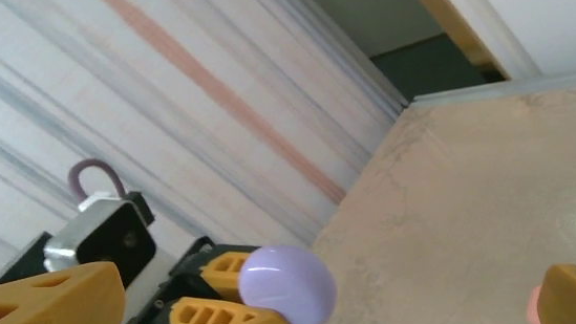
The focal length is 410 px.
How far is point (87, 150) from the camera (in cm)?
69.4
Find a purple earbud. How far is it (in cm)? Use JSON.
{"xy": [285, 280], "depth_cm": 19.0}
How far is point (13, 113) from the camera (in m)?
0.649
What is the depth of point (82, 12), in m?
0.695
